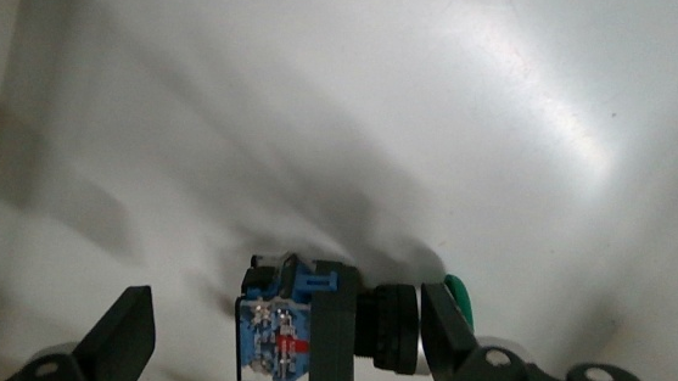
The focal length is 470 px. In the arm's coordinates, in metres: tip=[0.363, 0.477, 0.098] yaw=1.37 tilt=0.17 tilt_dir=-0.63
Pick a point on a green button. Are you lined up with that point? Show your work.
Green button: at (346, 325)
Going straight down, the gripper lands at: (287, 293)
Offset right in the picture ≈ 0.021 m
Offset up in the picture ≈ -0.003 m
Picture right, in the arm's axes = (cos(yaw), sin(yaw)) = (cos(1.37), sin(1.37)) = (0.199, 0.980)
Picture up, in the arm's axes = (-sin(yaw), cos(yaw)) = (-0.980, 0.199)
Move = offset right × picture right + offset up × picture up = 0.021 × (0.199, 0.980) + (-0.003) × (-0.980, 0.199) = (0.007, 0.020) m
Goal = tip + move = (0.363, 0.477) + (0.007, 0.020) = (0.370, 0.497) m
Distance to move = √(0.007² + 0.020²) = 0.021 m
Lined up (within 0.02 m)? 0.021 ≥ 0.02, so no
